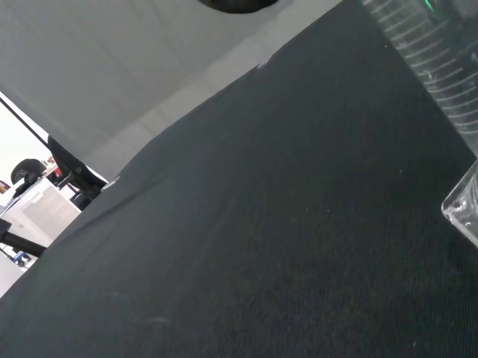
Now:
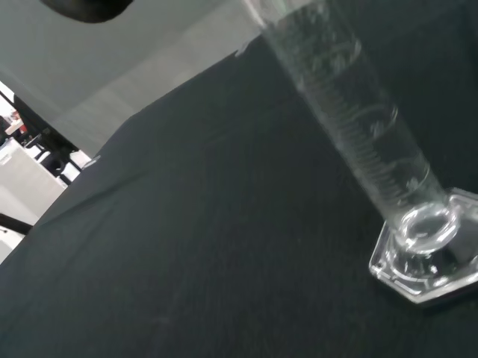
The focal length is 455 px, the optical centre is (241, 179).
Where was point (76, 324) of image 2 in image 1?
[68, 335]
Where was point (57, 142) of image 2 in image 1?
[88, 181]
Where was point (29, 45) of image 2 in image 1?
[61, 83]
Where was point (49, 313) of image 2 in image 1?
[45, 327]
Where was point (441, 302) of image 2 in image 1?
out of view
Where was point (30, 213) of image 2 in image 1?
hidden
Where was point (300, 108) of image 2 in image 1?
[325, 91]
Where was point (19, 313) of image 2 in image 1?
[16, 330]
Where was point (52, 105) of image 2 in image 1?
[83, 142]
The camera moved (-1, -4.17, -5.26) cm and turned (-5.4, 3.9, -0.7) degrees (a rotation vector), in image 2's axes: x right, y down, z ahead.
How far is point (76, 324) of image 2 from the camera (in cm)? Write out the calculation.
Match in image 1: (68, 335)
Lens distortion: small
With the camera's turn undone = (68, 335) rotated by (5.4, -3.9, 0.7) degrees = (35, 290)
Disparity in x = 35 - 76 = -41 px
Pixels from centre = 35 - 241 = -206 px
Depth = (focal length * move right - pixels from centre * move ahead) / disparity = (455 * (-1) - (-206) * (-5.26)) / (-41) = (-455 - 1083.56) / (-41) = -1538.56 / (-41) = 37.5 cm
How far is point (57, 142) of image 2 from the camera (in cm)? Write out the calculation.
Match in image 1: (88, 181)
Lens distortion: small
With the camera's turn undone = (88, 181) rotated by (5.4, -3.9, 0.7) degrees = (52, 135)
Disparity in y = 135 - 142 = -7 px, too small to triangulate
Depth ~ 309.5 cm
